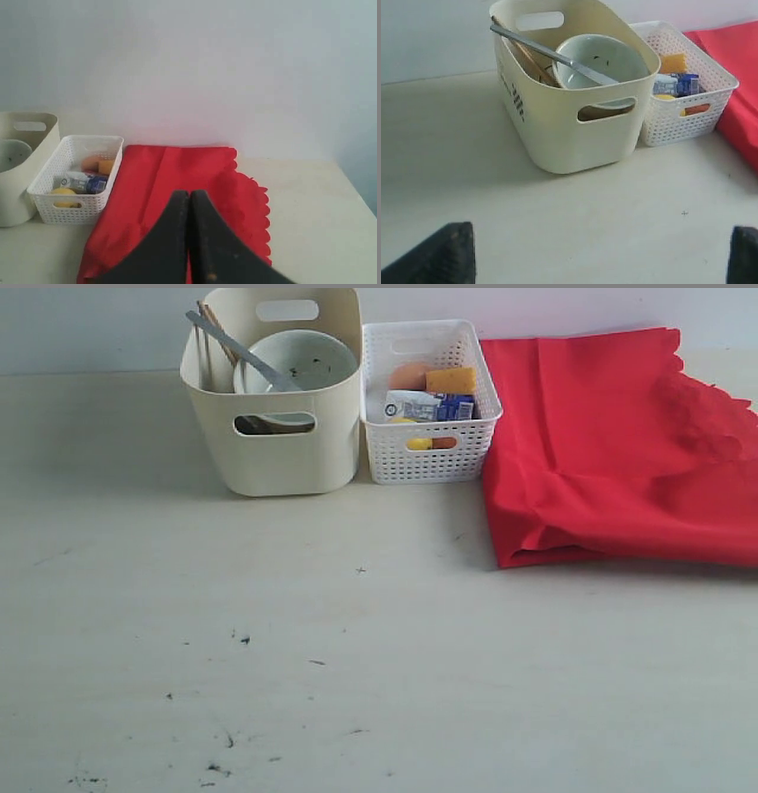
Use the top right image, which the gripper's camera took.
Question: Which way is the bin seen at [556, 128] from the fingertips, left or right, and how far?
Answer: Best guess: 55 mm to the left.

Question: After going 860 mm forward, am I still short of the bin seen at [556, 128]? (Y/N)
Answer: N

